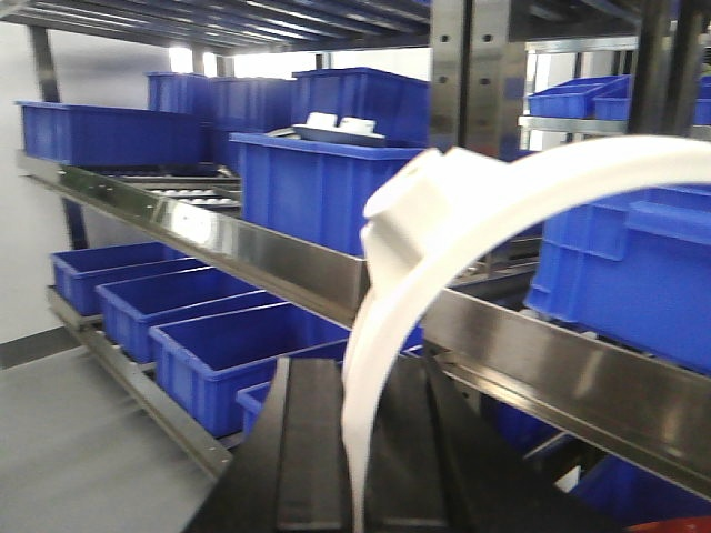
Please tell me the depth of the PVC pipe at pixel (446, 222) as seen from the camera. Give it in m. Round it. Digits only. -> 0.09
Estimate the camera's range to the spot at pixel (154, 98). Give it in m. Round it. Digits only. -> 2.10
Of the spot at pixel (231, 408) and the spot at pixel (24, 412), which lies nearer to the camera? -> spot at pixel (231, 408)
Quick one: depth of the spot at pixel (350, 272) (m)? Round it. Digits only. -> 0.76
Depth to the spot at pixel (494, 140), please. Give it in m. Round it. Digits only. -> 0.74
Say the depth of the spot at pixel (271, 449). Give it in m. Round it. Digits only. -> 0.08
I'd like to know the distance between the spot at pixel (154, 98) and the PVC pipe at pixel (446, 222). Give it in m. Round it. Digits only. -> 2.23
